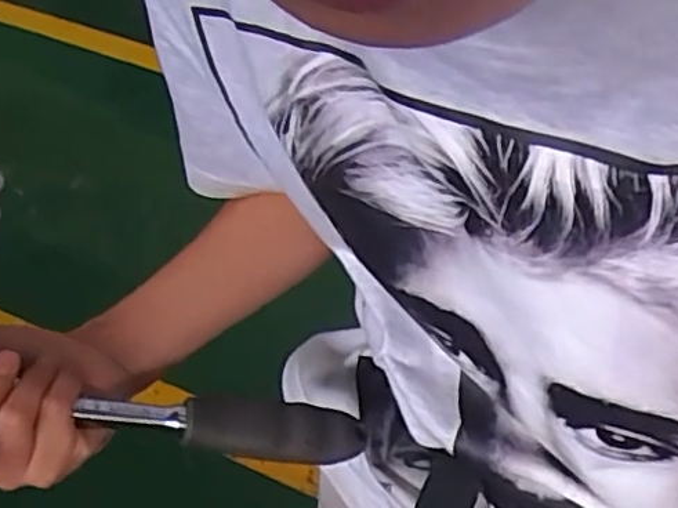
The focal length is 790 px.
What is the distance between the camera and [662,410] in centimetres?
25.4

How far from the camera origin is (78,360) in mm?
420

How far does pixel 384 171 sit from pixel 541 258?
7.6cm

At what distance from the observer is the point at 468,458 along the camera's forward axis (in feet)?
1.232

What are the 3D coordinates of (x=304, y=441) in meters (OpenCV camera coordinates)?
(-0.019, 0.104, 0.440)

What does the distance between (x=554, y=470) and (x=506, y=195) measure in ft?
0.603

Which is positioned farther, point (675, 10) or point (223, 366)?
point (223, 366)

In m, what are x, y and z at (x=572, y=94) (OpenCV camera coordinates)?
(0.058, -0.040, 0.199)

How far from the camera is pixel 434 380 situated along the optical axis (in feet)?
1.314

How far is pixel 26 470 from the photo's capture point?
381 millimetres

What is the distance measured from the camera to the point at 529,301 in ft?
0.850

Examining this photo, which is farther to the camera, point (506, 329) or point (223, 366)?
point (223, 366)

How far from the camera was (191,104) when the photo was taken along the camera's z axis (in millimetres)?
432

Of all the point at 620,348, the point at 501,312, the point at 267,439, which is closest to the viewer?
the point at 620,348

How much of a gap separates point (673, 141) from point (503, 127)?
48mm

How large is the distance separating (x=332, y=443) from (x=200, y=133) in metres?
0.193

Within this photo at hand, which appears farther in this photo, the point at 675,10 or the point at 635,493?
the point at 635,493

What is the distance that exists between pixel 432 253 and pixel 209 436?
185 millimetres

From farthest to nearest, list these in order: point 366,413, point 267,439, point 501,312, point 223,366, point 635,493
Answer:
1. point 223,366
2. point 366,413
3. point 267,439
4. point 635,493
5. point 501,312

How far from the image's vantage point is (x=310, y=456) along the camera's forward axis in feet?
1.446

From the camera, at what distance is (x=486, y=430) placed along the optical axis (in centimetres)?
38.3

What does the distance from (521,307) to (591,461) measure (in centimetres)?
7.6

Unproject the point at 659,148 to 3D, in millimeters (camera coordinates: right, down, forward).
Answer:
(76, -25, 192)
